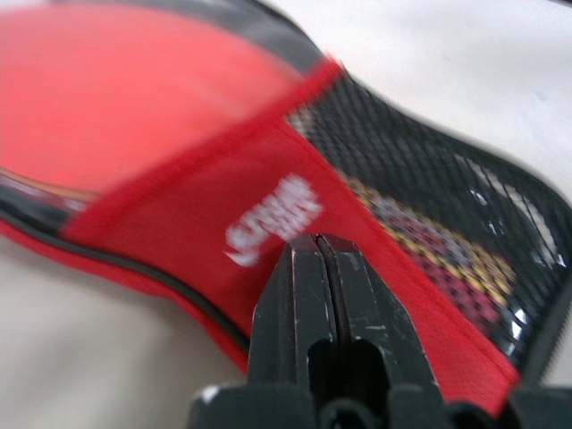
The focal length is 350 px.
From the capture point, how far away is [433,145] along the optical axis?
0.146 metres

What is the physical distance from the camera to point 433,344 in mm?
93

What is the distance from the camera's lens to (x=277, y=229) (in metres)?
0.103

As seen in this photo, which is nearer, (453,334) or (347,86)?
(453,334)

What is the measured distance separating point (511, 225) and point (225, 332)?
10.7 cm

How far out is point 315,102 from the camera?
14.2cm

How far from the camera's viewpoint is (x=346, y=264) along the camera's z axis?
0.239 ft

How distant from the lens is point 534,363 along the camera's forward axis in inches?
3.80

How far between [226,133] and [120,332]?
6.9 cm

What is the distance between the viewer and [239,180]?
10.8 cm

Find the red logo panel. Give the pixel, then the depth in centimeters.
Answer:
[180, 224], 9.9 centimeters

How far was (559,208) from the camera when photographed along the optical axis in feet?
0.440

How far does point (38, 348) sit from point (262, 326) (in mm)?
73

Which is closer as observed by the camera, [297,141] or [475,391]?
[475,391]

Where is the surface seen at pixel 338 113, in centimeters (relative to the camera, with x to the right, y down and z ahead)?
(2.1, -4.2, 14.3)

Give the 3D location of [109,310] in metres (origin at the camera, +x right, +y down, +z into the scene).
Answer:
(-0.050, 0.027, 0.100)

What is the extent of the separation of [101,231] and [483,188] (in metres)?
0.133

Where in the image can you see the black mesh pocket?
[429, 206]
